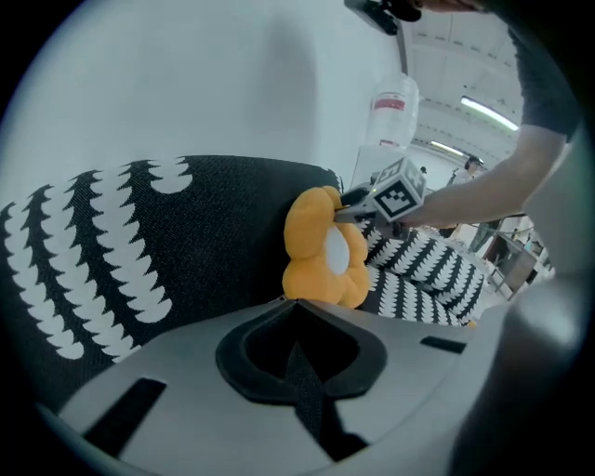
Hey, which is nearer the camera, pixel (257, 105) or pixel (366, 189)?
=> pixel (257, 105)
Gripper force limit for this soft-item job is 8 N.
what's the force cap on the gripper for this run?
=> 8 N
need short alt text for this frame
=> Orange plush cushion on black and white patterned fabric
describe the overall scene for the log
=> A wrist-style fisheye view shows an orange, petal-shaped plush cushion with a pale center against black and white patterned fabric. A person's arm reaches in from the right with a device carrying a black and white marker. Behind are a white wall, a large clear water jug and a room with ceiling lights.
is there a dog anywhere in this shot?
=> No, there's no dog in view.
